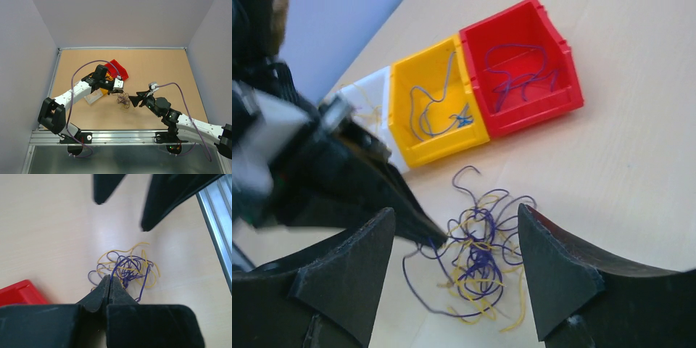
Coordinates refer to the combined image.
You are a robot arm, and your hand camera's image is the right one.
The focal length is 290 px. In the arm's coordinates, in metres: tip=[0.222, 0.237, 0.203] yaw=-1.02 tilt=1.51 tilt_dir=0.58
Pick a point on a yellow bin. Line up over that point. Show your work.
Yellow bin: pixel (438, 101)
Going straight down, the gripper lands at: (533, 293)
Offset right in the picture ≈ -0.105 m
Offset up in the picture ≈ 0.305 m
Picture right, in the arm's axes = (cos(yaw), sin(yaw)) = (cos(-1.02), sin(-1.02)) = (0.523, -0.852)
Picture up, in the arm's axes = (-sin(yaw), cos(yaw)) = (0.852, 0.523)
Move = offset right * picture right + offset up * picture up = -0.105 * (0.523, -0.852) + 0.305 * (0.852, 0.523) = (0.205, 0.249) m
New position = tip + move = (0.222, 0.237) + (0.205, 0.249) = (0.427, 0.486) m
Length of the move = sqrt(0.205^2 + 0.249^2) = 0.323 m
Lined up before moving (within 0.02 m)? 0.323 >= 0.02, so no
